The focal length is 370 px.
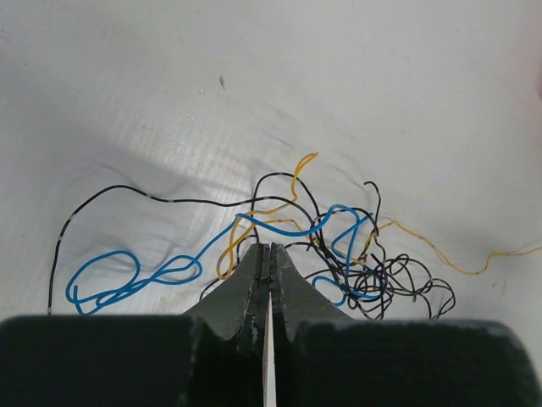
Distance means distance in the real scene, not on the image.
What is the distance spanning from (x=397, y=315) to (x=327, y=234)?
10.4 centimetres

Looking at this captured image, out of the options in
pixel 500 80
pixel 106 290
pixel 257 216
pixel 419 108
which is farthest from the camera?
pixel 500 80

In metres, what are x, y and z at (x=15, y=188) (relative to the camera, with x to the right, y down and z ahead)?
(-0.131, -0.008, 0.188)

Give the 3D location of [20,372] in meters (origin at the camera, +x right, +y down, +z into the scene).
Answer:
(-0.021, 0.014, 0.031)

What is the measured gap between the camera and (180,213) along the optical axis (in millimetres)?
222

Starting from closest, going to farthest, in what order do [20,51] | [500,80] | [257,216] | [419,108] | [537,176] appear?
1. [20,51]
2. [257,216]
3. [419,108]
4. [500,80]
5. [537,176]

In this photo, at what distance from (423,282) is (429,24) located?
0.659 feet

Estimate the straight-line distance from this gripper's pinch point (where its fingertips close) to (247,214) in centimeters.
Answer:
9.1

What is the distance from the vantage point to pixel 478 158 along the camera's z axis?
30.6cm

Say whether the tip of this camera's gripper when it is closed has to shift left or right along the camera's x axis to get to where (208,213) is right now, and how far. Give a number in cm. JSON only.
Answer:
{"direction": "left", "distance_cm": 3.7}

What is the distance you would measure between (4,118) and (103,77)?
0.167ft

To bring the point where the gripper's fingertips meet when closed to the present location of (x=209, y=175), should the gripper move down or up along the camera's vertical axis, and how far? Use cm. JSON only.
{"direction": "up", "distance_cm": 3.6}

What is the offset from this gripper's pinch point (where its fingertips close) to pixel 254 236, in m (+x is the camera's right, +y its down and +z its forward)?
(-0.010, 0.003, 0.094)

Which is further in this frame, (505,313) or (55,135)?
(505,313)

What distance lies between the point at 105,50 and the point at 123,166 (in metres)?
0.060

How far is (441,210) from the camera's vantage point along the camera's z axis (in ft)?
0.988

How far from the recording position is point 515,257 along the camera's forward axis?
34.8cm

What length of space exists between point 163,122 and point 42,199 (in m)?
0.075

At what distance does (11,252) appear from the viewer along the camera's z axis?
0.632ft

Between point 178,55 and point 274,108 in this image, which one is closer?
point 178,55

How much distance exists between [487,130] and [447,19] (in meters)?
0.095

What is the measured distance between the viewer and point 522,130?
0.320m

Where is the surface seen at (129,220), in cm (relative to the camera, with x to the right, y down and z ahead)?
(-8.2, 1.0, 21.2)

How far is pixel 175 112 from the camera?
210 mm

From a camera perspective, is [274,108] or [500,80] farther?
[500,80]

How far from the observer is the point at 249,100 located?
22.5cm

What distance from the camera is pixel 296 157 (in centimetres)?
24.4
